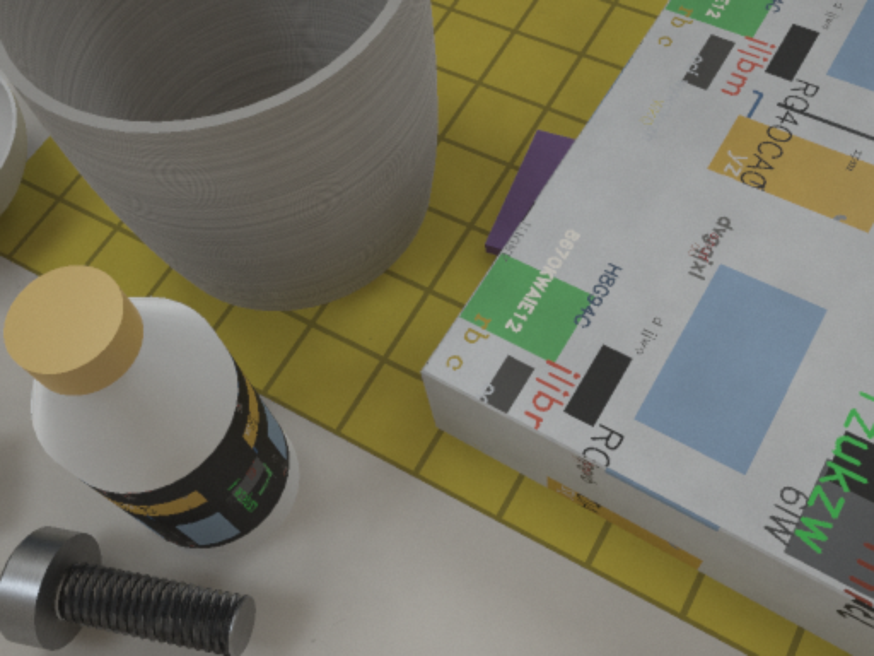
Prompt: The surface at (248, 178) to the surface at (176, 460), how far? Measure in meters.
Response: 0.086 m

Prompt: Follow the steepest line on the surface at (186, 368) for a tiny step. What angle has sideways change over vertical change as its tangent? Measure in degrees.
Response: 30°

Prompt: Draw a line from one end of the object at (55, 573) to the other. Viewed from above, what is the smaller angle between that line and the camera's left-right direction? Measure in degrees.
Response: 12°

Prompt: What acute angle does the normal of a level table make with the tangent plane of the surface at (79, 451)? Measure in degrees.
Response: 30°

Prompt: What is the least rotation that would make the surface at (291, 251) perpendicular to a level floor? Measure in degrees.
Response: 5°

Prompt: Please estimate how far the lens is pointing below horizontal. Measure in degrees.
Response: 62°

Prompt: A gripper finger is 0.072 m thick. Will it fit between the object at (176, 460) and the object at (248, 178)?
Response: no

